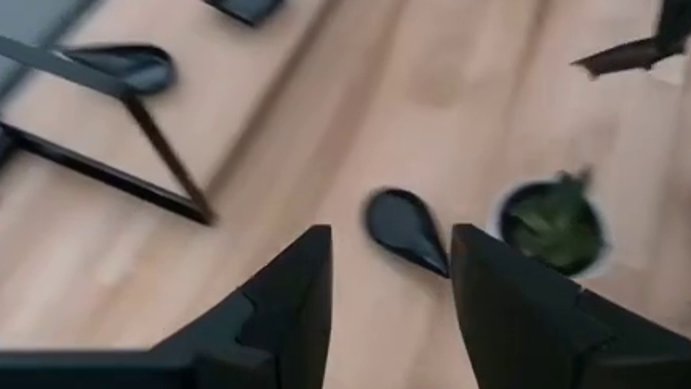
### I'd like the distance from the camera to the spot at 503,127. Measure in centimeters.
44.6

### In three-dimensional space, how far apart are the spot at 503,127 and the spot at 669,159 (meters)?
0.136

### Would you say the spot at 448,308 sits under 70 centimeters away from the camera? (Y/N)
Y.

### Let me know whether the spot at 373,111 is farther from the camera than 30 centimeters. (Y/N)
Y.

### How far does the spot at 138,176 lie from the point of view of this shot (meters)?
0.392

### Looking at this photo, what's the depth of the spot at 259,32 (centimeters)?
45.0

